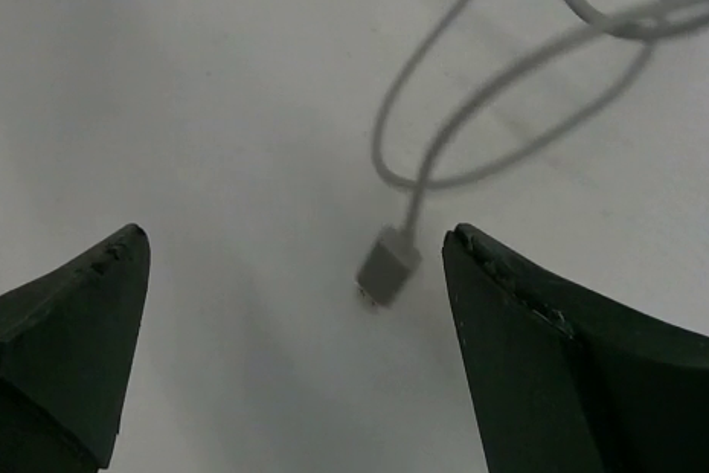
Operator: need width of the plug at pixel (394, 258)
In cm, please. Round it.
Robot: 2 centimeters
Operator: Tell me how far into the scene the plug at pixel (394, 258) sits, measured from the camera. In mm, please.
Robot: 251 millimeters
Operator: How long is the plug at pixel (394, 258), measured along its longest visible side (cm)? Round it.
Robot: 3 centimeters
